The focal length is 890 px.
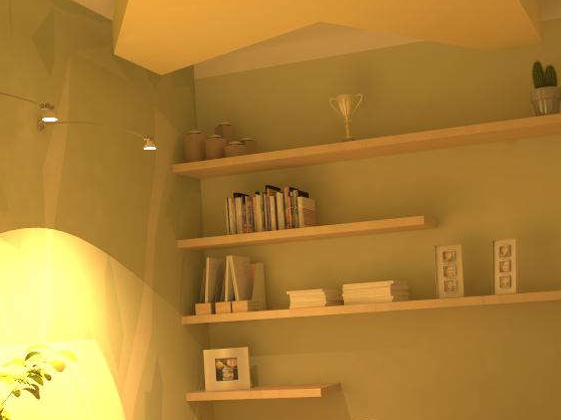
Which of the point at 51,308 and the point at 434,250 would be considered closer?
the point at 51,308

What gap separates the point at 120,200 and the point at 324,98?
1.24 m

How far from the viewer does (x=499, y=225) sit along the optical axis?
4.36 metres

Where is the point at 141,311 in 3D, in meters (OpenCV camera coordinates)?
(-0.67, 0.49, 4.32)

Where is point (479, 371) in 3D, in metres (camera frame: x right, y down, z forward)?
(0.99, 0.80, 4.33)

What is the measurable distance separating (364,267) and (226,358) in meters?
0.86

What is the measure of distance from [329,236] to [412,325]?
623mm

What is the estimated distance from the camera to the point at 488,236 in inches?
172

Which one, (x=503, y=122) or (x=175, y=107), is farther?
(x=175, y=107)

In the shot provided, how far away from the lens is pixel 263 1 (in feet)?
11.5

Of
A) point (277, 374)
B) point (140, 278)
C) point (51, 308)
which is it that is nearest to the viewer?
point (51, 308)

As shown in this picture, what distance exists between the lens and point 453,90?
178 inches

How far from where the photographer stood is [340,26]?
4.63 metres

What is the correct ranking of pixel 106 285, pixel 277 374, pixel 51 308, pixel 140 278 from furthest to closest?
pixel 277 374 → pixel 140 278 → pixel 106 285 → pixel 51 308

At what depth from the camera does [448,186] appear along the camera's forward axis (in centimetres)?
448

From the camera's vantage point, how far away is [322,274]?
4.71 metres

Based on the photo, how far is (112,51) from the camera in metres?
4.35

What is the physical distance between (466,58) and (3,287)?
2486 mm

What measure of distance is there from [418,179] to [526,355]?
1.04 meters

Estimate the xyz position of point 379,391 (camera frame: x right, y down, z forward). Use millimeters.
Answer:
(510, 935, 4524)

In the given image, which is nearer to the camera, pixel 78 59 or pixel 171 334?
pixel 78 59

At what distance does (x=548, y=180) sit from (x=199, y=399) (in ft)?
6.82

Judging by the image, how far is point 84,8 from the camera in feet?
13.7
